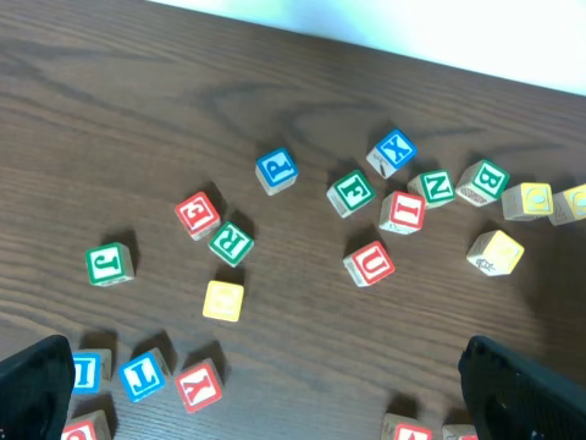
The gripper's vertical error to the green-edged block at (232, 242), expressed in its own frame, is 9.7 centimeters down.
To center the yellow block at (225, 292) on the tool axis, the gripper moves 3.3 centimeters left and 13.1 centimeters down.
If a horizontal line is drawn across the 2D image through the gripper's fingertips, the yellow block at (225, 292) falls above it.
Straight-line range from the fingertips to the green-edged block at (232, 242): 25.1 centimeters.
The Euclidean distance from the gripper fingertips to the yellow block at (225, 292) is 24.4 centimeters.
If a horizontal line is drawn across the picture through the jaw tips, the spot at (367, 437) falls below it.
